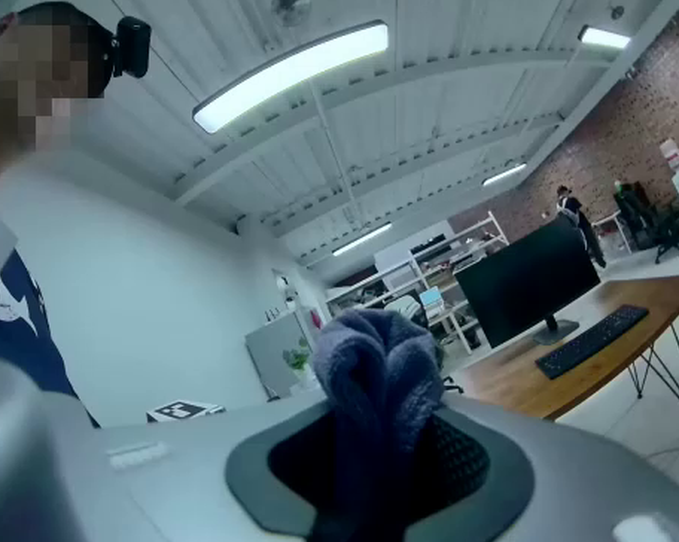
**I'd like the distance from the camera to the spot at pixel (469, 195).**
4.1 m

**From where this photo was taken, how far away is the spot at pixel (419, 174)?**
3.4 m

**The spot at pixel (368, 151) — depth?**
2.5 m

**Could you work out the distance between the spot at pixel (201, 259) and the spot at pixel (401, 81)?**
2.3 m

